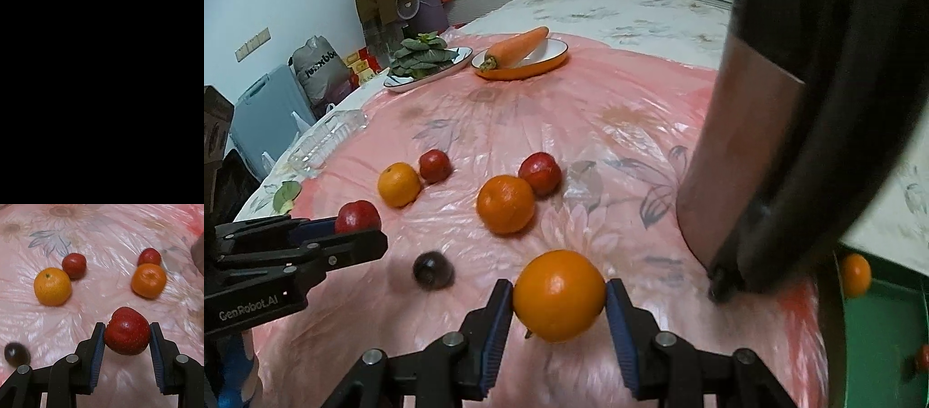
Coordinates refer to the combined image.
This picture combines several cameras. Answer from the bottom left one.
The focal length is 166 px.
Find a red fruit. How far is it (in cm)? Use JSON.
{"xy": [127, 334], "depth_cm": 9.9}
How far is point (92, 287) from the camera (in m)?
0.202
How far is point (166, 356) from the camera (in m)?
0.079
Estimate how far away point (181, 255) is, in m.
0.290
